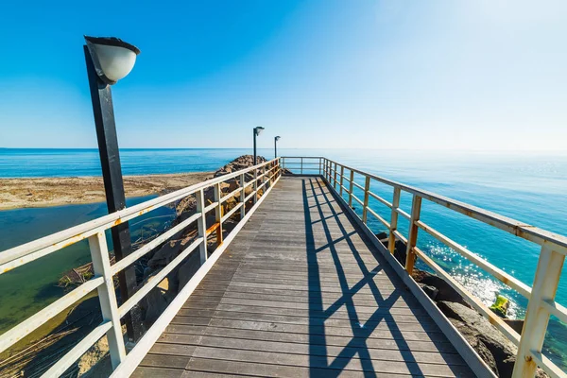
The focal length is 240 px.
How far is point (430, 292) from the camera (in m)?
3.80
